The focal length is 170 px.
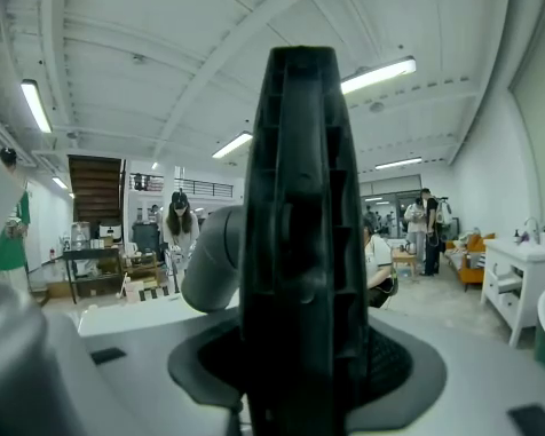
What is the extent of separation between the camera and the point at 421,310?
53.96 inches

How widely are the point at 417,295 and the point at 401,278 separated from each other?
2.544 feet

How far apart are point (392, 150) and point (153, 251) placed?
20.516ft

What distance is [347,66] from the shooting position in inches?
57.98

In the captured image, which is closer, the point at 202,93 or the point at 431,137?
the point at 202,93

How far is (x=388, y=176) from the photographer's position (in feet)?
13.932

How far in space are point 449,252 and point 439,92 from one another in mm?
2962

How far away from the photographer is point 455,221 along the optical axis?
10.441ft

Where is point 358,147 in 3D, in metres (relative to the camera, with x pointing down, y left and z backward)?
(-1.763, -2.050, -3.676)

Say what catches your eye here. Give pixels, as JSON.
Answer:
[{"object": "floor nozzle", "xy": [302, 267]}]

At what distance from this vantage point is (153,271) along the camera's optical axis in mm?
3300

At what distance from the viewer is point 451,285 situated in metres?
1.641

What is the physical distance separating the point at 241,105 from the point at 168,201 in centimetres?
263.6

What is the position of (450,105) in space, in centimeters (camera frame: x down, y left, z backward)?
(-190.3, -278.7, -158.3)

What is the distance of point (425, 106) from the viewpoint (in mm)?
1825

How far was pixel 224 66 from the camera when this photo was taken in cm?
161.9

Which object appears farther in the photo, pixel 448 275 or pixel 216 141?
pixel 216 141

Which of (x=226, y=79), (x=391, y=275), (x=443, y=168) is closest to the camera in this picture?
(x=391, y=275)
